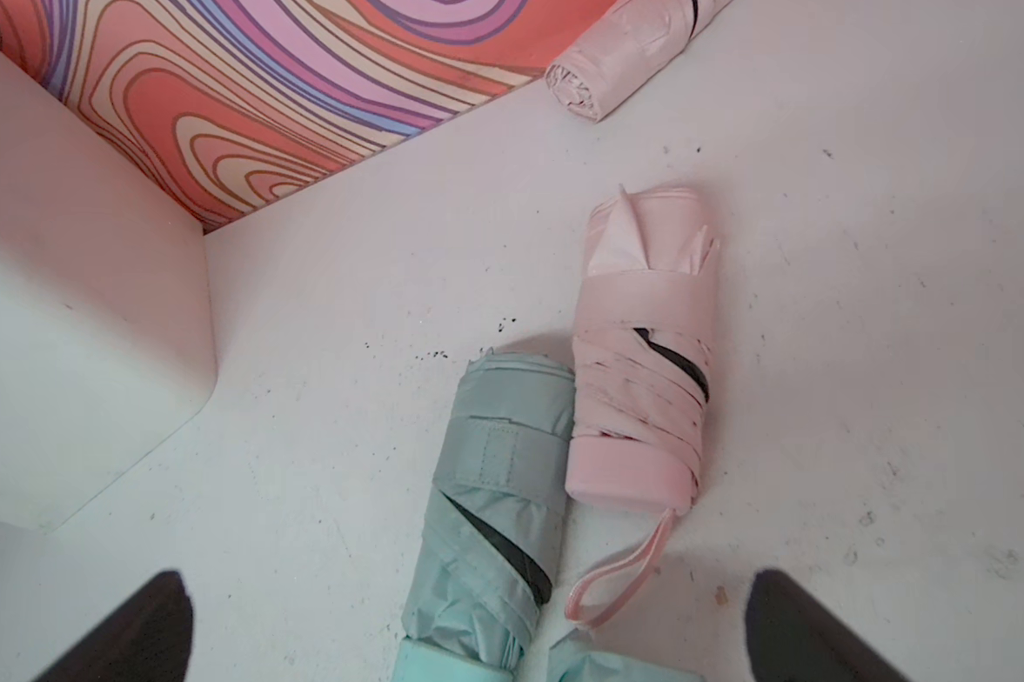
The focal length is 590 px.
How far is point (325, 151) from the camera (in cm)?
61.1
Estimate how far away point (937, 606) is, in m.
0.209
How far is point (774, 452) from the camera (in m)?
0.261
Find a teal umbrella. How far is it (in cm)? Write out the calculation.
Location: (487, 564)
Edges: (416, 564), (550, 594)
Apparent size = √((550 - 416)² + (594 - 564)²) = 137 px
Real size ≈ 6.5 cm
Distance = focal length × real size / apparent size = 590 × 6.5 / 137 = 28.0 cm
